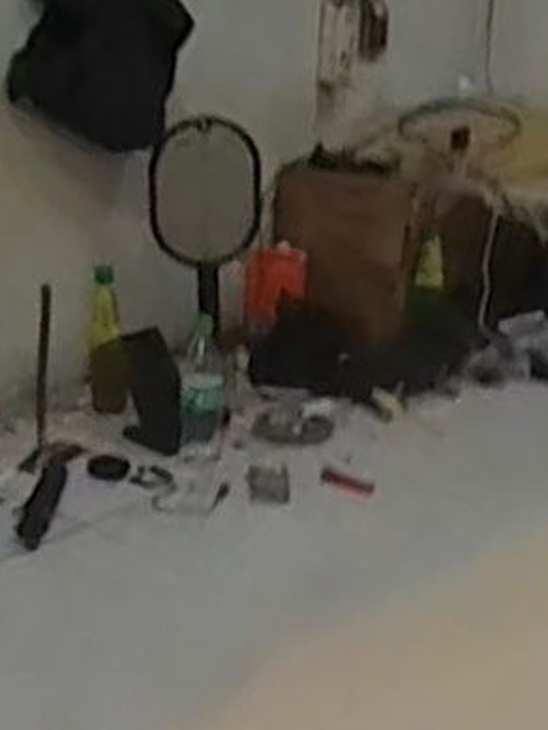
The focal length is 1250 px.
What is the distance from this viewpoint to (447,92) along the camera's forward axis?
8.141ft

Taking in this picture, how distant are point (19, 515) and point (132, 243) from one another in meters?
0.552

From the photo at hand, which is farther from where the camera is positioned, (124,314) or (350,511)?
(124,314)

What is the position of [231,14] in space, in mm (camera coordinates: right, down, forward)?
(-70, -542, 2051)

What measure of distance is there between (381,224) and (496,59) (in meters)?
0.632

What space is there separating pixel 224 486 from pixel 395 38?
3.490 feet

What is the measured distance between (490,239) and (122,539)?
854mm

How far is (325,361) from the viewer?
203.8 cm

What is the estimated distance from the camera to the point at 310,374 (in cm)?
203.6

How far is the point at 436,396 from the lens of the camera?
6.526 ft

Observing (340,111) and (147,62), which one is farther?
(340,111)

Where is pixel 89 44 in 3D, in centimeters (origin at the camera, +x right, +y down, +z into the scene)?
(-25.3, -43.1, 175.6)

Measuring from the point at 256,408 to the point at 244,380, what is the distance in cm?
13.1

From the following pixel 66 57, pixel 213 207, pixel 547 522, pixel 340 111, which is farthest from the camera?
pixel 340 111

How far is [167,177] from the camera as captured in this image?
6.194 ft

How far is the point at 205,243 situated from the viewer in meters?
1.931

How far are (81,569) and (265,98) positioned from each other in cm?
102.7

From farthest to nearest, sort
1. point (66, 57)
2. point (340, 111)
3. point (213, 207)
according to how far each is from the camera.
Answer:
point (340, 111) → point (213, 207) → point (66, 57)

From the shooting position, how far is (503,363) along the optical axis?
201.6 cm

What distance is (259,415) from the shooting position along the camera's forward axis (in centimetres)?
182.6

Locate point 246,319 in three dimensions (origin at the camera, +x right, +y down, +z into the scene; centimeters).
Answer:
(-4.8, -7.5, 216.9)

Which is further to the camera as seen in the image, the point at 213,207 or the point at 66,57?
the point at 213,207

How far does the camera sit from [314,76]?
2.239 m
